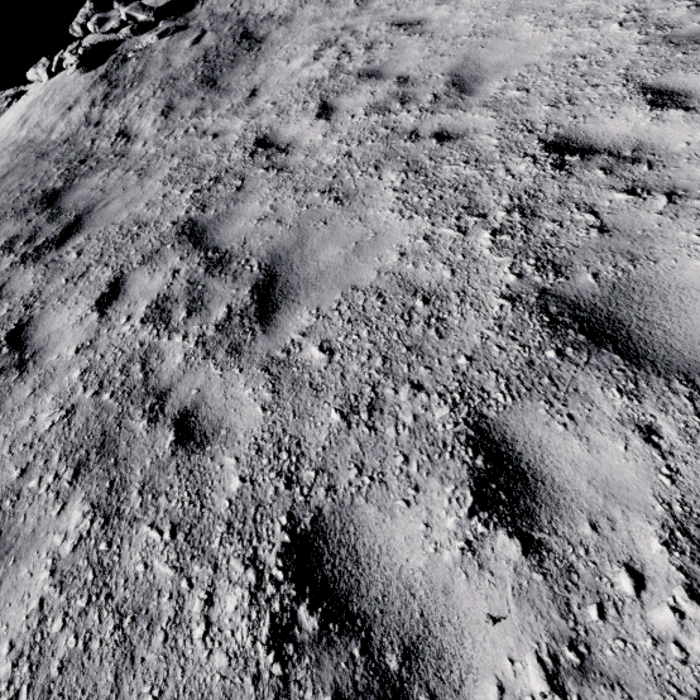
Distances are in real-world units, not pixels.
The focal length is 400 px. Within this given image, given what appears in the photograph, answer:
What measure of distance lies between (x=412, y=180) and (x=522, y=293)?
202 centimetres

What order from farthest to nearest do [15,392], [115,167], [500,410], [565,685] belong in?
[115,167] > [15,392] > [500,410] > [565,685]

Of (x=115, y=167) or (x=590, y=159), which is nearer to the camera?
(x=590, y=159)

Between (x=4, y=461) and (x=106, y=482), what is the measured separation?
3.50ft

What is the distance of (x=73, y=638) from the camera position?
6.80 feet

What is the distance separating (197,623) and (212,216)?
13.8 feet

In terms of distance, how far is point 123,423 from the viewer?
9.72 ft

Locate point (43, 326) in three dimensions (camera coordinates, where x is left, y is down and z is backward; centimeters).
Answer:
(324, -25, -411)

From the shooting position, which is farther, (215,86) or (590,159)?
(215,86)

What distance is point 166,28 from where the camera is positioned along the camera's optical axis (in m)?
10.7

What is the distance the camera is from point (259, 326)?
332cm

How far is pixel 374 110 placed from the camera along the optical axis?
5590 millimetres

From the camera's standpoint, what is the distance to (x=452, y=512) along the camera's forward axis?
207cm

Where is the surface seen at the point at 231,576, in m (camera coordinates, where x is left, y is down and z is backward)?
(0.62, 1.17, -2.10)

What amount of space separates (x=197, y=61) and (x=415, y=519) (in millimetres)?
11214

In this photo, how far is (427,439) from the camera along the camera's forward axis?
7.72 feet

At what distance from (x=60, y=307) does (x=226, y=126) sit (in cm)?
435

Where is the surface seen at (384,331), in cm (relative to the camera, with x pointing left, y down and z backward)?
(-25, -14, -296)

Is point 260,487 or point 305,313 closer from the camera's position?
point 260,487

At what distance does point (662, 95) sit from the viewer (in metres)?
3.93

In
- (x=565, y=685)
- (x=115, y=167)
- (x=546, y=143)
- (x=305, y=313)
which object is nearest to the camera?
(x=565, y=685)

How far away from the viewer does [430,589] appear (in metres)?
1.88
